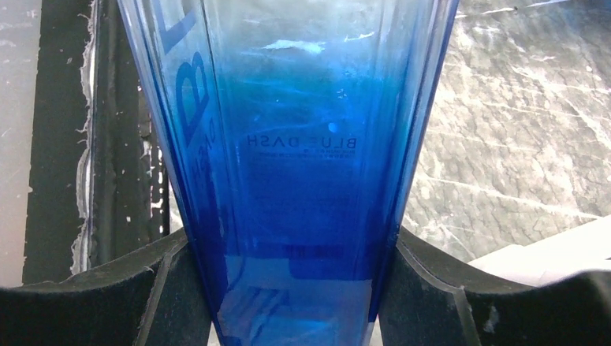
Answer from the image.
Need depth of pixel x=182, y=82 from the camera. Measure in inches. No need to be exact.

I'd say 3 in.

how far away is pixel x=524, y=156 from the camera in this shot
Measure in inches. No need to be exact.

Its depth is about 10 in.

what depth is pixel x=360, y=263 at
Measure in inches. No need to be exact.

That's 4 in.

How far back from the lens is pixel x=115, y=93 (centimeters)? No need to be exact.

Depth: 31 cm.

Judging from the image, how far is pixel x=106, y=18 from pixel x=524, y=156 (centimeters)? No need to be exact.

39 cm or so.

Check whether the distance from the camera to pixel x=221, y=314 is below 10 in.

yes

